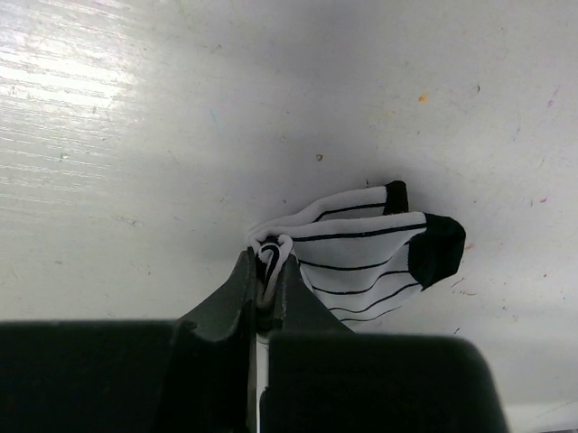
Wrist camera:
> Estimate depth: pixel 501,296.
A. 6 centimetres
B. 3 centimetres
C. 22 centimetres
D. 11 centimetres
C
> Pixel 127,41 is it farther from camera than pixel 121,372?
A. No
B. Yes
B
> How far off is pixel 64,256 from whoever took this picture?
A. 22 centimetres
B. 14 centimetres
B
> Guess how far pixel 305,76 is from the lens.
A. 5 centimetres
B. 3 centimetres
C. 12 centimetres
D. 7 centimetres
C
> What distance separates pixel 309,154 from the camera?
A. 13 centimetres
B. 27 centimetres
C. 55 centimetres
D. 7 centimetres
A
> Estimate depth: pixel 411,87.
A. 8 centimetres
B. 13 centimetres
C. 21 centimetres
B
